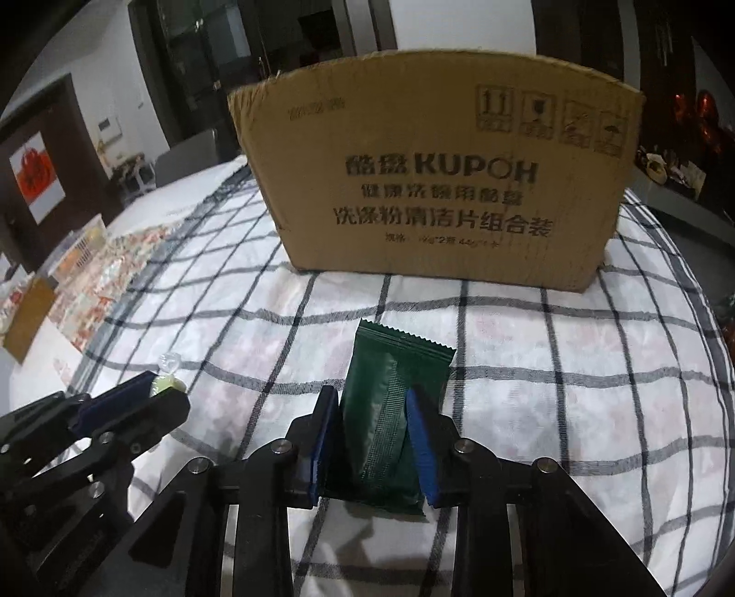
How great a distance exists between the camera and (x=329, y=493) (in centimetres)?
10.2

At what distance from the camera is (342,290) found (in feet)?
0.68

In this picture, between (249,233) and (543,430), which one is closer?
(543,430)

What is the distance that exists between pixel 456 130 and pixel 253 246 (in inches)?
9.06

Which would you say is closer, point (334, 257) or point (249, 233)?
point (334, 257)

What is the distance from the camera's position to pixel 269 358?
6.98 inches

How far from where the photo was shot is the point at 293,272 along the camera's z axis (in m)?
0.23

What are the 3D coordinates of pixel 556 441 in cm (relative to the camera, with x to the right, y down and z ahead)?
(9.6, 6.5, 11.4)

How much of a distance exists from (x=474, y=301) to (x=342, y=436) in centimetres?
12.2

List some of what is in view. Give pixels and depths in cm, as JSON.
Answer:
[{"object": "desk", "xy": [597, 413], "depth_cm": 11.5}, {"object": "cardboard box", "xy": [441, 183], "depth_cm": 13.7}, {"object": "dark green packet", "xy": [390, 390], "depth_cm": 12.3}]

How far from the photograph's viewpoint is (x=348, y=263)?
207mm

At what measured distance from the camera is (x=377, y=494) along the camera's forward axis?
10.1cm

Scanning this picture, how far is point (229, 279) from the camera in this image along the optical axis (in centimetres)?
24.2

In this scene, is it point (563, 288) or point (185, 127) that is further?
point (185, 127)

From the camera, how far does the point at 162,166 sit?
2.229ft

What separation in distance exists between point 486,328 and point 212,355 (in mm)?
192

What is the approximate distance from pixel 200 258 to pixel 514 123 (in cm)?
32.8

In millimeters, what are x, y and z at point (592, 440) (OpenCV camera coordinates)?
(119, 67, 107)
